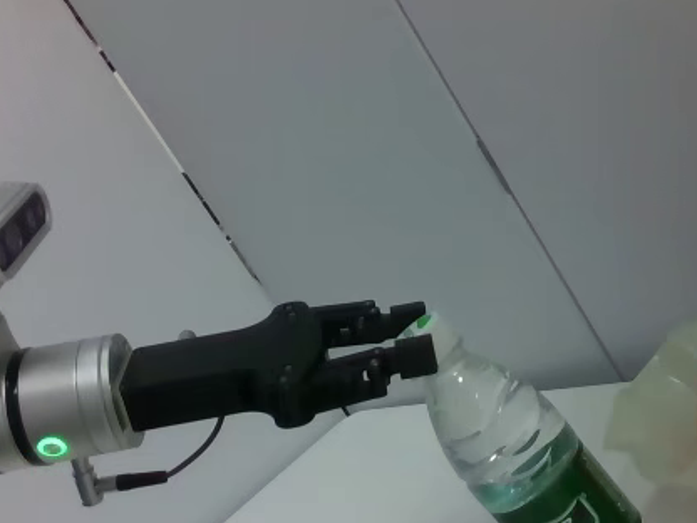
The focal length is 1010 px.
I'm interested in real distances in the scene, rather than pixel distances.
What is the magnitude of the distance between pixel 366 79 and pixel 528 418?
1.322 ft

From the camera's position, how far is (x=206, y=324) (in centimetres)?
106.4

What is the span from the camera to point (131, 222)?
40.90 inches

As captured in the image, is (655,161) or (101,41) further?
(101,41)

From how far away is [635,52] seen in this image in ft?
2.052

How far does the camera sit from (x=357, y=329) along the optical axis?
0.516 m

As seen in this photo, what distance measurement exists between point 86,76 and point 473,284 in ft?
1.479

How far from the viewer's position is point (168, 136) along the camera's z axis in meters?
1.058

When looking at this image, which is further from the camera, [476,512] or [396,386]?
[396,386]

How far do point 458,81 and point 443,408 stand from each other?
32.9cm

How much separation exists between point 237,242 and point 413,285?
246mm

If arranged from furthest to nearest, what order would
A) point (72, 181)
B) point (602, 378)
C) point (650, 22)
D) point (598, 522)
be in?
point (72, 181), point (602, 378), point (650, 22), point (598, 522)

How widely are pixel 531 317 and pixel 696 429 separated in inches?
10.28

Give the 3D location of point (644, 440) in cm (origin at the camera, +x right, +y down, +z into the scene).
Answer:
(16.7, 10.1, 56.3)

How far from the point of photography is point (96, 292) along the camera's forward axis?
1010 mm

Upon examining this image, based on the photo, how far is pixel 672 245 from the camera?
688 millimetres

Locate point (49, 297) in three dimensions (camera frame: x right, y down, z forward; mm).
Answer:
(-282, 35, 985)

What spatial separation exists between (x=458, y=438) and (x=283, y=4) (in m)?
0.459

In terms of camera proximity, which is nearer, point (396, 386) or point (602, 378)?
point (602, 378)

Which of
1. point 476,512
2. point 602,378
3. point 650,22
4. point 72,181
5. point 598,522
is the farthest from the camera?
point 72,181

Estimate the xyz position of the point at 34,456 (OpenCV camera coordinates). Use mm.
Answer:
(-151, 94, 498)

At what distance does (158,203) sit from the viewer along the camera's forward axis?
1057 mm

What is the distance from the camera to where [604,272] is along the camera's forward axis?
0.746m
